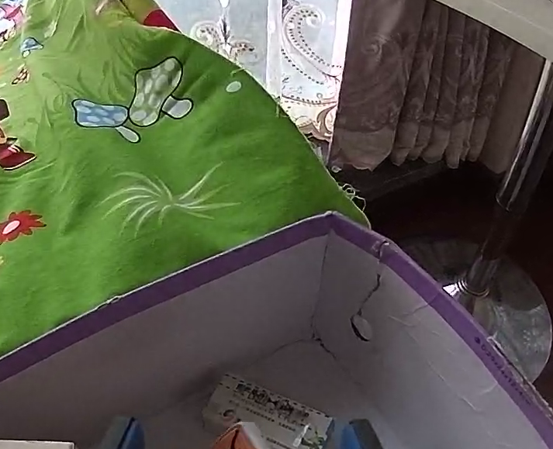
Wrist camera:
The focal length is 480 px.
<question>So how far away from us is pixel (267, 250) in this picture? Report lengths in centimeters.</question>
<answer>23.7</answer>
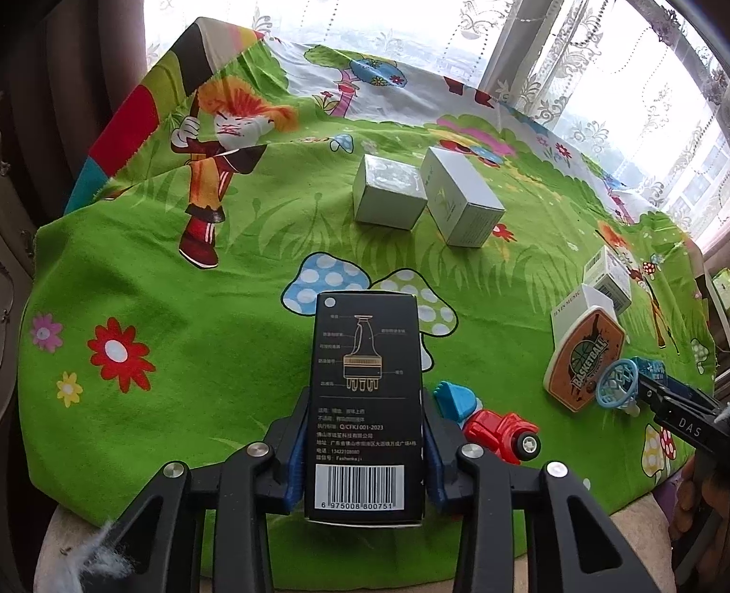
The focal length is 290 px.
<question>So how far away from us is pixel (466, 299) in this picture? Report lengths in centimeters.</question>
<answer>18.5</answer>
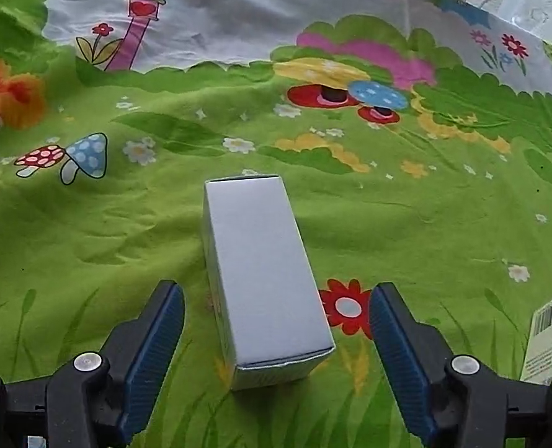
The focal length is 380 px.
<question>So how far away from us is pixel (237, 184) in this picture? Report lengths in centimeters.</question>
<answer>16.5</answer>
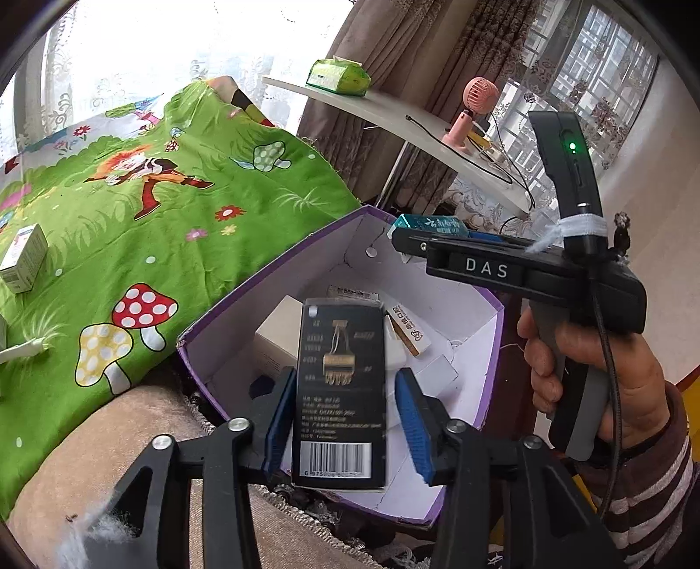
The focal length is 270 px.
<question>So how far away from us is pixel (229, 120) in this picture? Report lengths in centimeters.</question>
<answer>33.2</answer>
